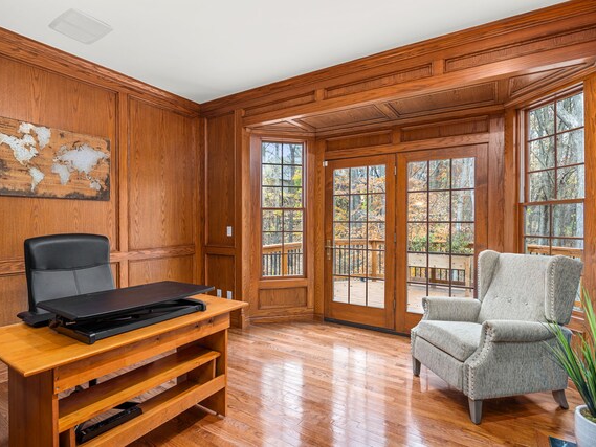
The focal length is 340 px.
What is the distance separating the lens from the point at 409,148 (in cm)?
389

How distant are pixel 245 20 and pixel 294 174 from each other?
215cm

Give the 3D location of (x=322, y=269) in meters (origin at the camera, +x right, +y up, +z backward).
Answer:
(0.32, -0.60, -4.45)

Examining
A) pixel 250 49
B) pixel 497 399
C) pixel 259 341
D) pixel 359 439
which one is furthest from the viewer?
pixel 259 341

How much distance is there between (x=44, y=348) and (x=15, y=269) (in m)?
1.81

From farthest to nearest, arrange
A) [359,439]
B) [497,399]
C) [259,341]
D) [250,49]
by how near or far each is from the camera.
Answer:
[259,341] → [250,49] → [497,399] → [359,439]

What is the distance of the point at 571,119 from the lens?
112 inches

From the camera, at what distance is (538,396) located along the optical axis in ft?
8.36

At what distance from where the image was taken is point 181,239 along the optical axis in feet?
13.8

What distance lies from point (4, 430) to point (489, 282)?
11.9ft

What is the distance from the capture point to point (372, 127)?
13.4 feet

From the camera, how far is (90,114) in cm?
330

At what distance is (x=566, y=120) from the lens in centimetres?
289

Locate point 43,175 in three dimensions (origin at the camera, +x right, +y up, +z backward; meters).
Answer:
(-2.21, 0.42, -2.92)

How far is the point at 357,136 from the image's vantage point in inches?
166

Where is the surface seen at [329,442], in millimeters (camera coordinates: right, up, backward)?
(185, -1291, -2002)

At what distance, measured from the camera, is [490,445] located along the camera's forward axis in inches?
77.9

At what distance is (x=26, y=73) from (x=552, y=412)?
4.78m

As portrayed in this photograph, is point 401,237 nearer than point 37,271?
No

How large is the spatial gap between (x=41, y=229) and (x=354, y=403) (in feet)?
9.71

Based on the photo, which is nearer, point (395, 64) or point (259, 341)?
point (395, 64)

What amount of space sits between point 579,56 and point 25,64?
14.0 feet
